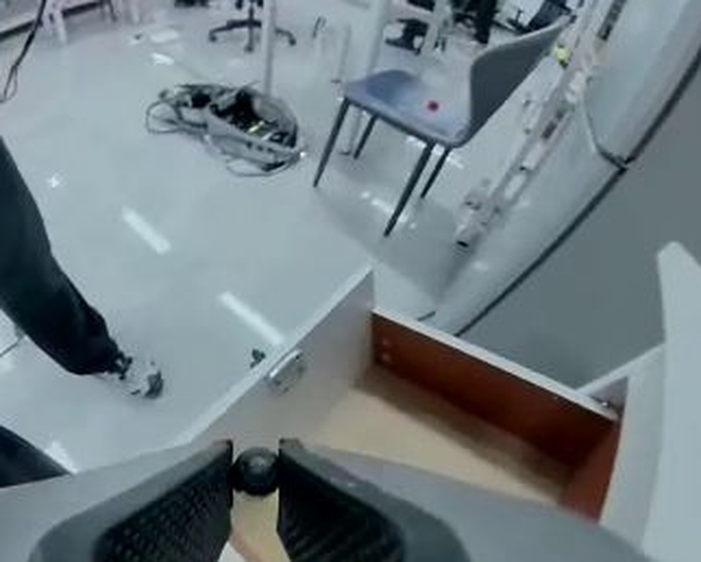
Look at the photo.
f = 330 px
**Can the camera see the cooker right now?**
No

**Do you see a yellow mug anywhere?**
No

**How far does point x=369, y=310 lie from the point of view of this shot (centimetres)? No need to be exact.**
Roughly 39 cm

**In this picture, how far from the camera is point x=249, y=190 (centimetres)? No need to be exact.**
Roughly 116 cm

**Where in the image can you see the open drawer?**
x=493, y=421

